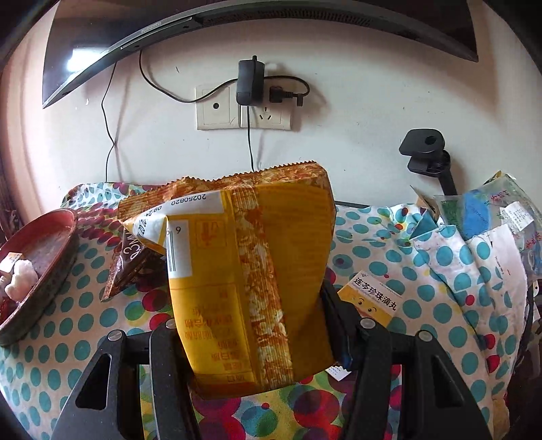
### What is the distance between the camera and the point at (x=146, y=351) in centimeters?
6.1 cm, roughly.

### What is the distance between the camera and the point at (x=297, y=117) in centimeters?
30.2 cm, roughly.

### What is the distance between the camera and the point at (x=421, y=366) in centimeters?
4.5 cm, roughly.

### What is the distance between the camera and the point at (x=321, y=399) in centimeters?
10.8 cm, roughly.

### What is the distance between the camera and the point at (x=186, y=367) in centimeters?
6.2 cm, roughly.

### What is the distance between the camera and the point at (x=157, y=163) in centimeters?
39.1 cm, roughly.

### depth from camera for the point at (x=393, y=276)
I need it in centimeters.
Roughly 20.8 cm from the viewpoint.

